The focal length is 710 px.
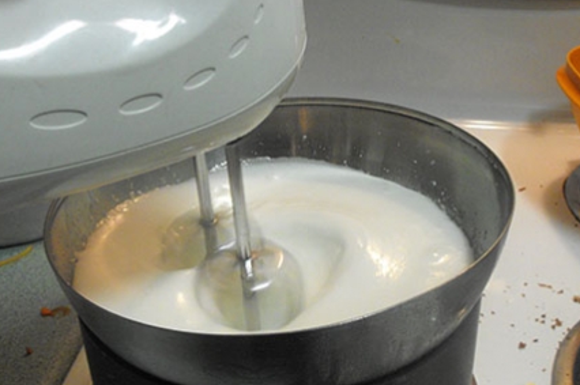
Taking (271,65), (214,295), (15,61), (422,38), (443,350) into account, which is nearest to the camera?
(15,61)

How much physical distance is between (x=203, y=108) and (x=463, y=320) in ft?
0.52

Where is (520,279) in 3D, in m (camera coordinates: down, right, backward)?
(0.06, 0.15, -0.46)

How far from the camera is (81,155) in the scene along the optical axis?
233 millimetres

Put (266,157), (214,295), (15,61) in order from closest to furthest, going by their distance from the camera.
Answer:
(15,61)
(214,295)
(266,157)

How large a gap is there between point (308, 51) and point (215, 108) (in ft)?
1.29

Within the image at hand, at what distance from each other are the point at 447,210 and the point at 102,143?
267 mm

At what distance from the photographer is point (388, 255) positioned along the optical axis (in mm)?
406

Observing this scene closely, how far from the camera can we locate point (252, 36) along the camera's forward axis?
25 cm

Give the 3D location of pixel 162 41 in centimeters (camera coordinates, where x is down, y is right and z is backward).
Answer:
(-5, -4, -23)

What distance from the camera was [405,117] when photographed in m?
0.44

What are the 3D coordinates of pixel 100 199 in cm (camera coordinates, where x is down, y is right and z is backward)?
(0, -11, -43)

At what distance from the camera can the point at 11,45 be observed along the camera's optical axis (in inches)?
8.7

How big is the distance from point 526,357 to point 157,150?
27 cm

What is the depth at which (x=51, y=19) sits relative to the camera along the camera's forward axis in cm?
23

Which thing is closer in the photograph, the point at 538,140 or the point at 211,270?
the point at 211,270

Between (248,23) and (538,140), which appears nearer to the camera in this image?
(248,23)

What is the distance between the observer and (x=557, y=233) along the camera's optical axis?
50 cm

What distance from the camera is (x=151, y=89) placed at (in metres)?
0.23

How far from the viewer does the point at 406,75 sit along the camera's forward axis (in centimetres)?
63

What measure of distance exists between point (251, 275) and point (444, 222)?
13cm

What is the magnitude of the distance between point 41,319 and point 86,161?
0.88ft

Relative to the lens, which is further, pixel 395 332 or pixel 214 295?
pixel 214 295
